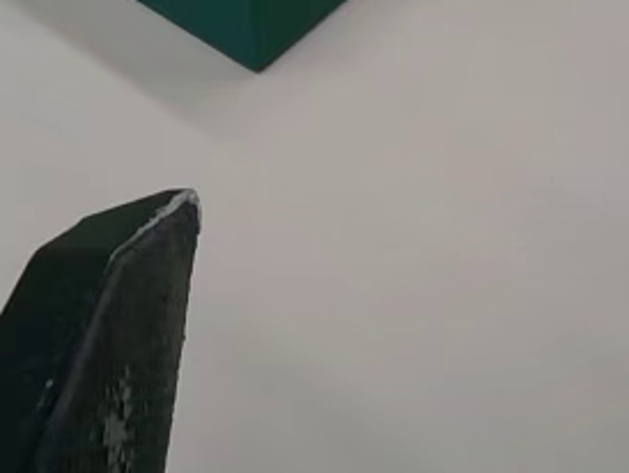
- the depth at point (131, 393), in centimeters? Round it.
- 8 cm
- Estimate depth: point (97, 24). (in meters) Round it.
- 0.25 m
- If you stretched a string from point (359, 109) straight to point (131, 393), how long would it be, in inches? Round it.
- 6 in
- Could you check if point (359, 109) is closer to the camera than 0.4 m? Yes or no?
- yes
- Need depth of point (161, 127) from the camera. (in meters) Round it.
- 0.23 m
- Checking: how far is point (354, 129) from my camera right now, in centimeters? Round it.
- 23 cm
